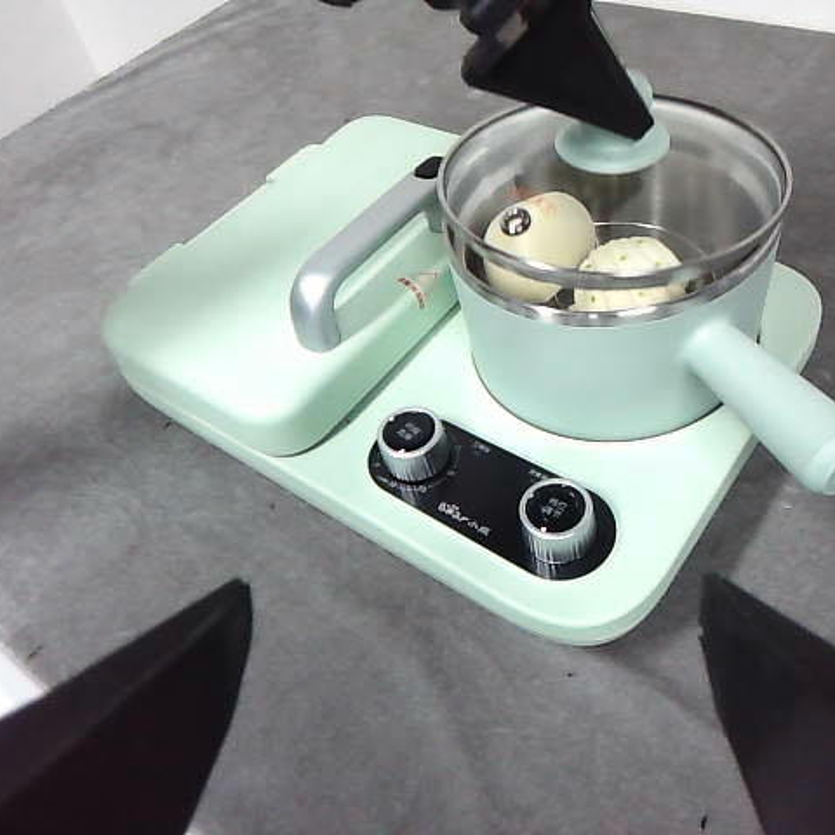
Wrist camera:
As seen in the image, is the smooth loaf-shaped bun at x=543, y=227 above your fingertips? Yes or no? Yes.
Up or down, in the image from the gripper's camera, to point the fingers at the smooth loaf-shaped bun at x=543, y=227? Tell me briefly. Up, toward the smooth loaf-shaped bun at x=543, y=227.
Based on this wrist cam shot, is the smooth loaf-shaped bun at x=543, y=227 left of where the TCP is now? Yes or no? No.
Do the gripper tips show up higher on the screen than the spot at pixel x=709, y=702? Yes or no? Yes.
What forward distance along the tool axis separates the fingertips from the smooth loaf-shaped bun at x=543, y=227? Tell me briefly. Roughly 272 millimetres.
